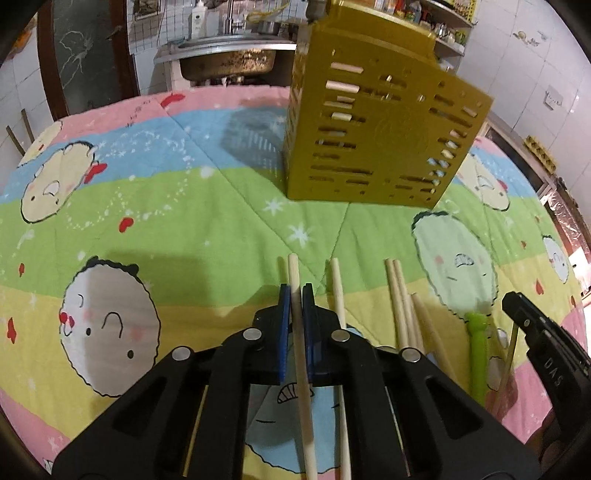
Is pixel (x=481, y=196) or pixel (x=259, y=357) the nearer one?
pixel (x=259, y=357)

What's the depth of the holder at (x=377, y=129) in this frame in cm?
13.3

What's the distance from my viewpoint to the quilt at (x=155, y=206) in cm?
15.5

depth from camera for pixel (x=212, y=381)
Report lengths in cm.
5.0

